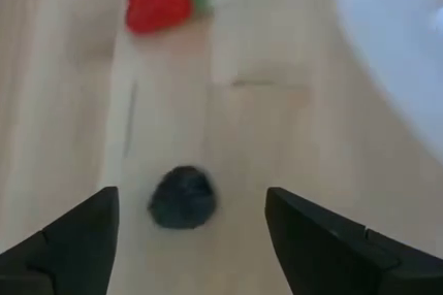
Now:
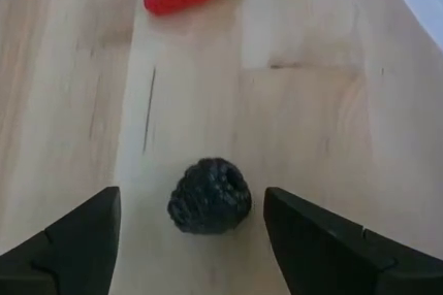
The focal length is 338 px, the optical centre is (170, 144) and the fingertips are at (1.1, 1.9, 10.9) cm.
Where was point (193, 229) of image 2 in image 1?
[170, 225]
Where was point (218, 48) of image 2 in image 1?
[190, 66]
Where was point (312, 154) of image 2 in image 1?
[268, 160]
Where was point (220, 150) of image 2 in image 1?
[192, 156]
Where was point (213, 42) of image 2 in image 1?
[186, 60]
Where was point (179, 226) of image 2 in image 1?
[157, 222]
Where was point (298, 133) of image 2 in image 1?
[258, 142]
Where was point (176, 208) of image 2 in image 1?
[155, 208]
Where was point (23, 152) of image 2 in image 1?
[15, 157]
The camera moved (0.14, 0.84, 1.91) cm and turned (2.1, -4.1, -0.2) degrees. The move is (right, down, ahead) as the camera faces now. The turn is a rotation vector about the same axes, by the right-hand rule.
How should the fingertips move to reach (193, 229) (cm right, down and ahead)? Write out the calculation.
Match in image 1: (170, 225)
Lens distortion: small
Without the rotation = (170, 225) rotated by (-2.1, 4.1, 0.2) degrees = (194, 238)
Disparity in y = 238 − 229 = 9 px, too small to triangulate
Depth by eye ≈ 10.7 cm
Right of the camera = (x − centre x) × depth ÷ focal length = (193 − 170) × 10.7 ÷ 338 = 0.7 cm
Down from the camera = (y − centre y) × depth ÷ focal length = (229 − 144) × 10.7 ÷ 338 = 2.7 cm
Offset = (right, down, depth) − fingertips = (0.7, 2.7, 10.7) − (1.1, 1.9, 10.9) = (-0.4, 0.8, -0.2) cm
Would closing now pinch that exact spot? yes
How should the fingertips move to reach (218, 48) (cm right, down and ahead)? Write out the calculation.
Match in image 1: (190, 66)
Lens distortion: small
Without the rotation = (190, 66) rotated by (-2.1, 4.1, 0.2) degrees = (214, 79)
Disparity in y = 79 − 48 = 31 px
Pixels from centre = 79 − 144 = -65 px
Depth = (focal length × move down − pixels from centre × move ahead) ÷ disparity = (338 × 0.84 − (-65) × 1.91) ÷ 31 = (283.92 − (-124.15)) ÷ 31 = 408.07 ÷ 31 = 13.2 cm
Right of the camera = (x − centre x) × depth ÷ focal length = (218 − 170) × 13.2 ÷ 338 = 1.9 cm
Down from the camera = (y − centre y) × depth ÷ focal length = (48 − 144) × 13.2 ÷ 338 = -3.7 cm
Offset = (right, down, depth) − fingertips = (1.9, -3.7, 13.2) − (1.1, 1.9, 10.9) = (0.8, -5.6, 2.3) cm
Would closing now pinch that exact spot? no
